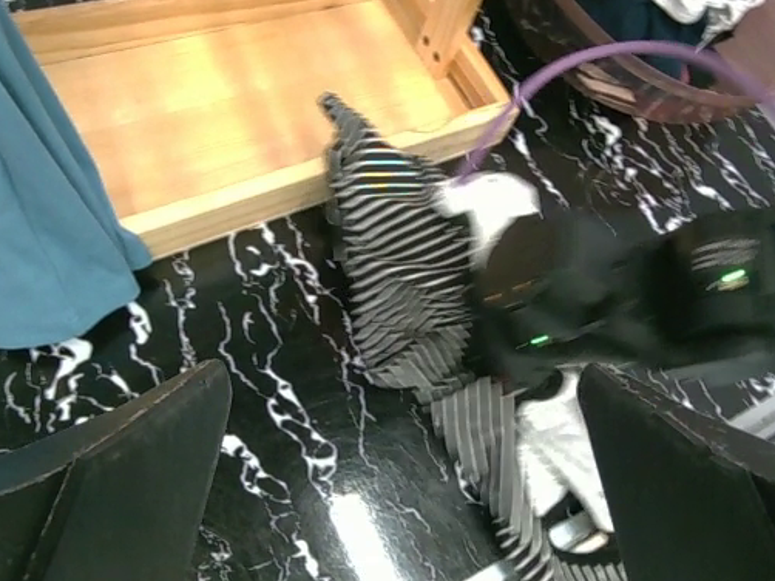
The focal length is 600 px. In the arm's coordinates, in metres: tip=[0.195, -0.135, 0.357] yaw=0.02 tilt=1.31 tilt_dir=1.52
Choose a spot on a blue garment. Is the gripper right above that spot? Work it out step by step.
Blue garment: pixel (36, 255)
Where the gripper would land: (291, 510)
Offset right in the image ≈ -0.191 m
Offset up in the image ≈ 0.146 m
Image right, in the arm's axes = (cos(yaw), sin(yaw)) = (cos(0.02), sin(0.02)) = (1.000, 0.020)
Image up, in the arm's axes = (-sin(yaw), cos(yaw)) = (-0.020, 1.000)
Move = offset right * image right + offset up * image up = -0.191 * (1.000, 0.020) + 0.146 * (-0.020, 1.000) = (-0.194, 0.142) m
New position = tip + move = (0.195, -0.135) + (-0.194, 0.142) = (0.001, 0.007) m
Distance to move = sqrt((-0.194)^2 + 0.142^2) = 0.240 m
Lined up (within 0.02 m)? 0.240 >= 0.02, so no
